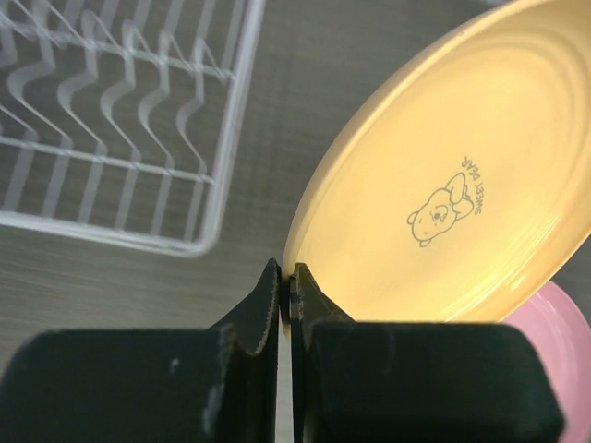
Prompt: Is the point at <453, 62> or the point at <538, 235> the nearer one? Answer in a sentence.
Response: Of the point at <538, 235> and the point at <453, 62>, the one nearer the lens is the point at <453, 62>.

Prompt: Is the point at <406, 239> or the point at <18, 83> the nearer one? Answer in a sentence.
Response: Of the point at <18, 83> and the point at <406, 239>, the one nearer the lens is the point at <406, 239>.

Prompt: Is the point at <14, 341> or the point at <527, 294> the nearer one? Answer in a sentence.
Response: Of the point at <527, 294> and the point at <14, 341>, the one nearer the lens is the point at <527, 294>.

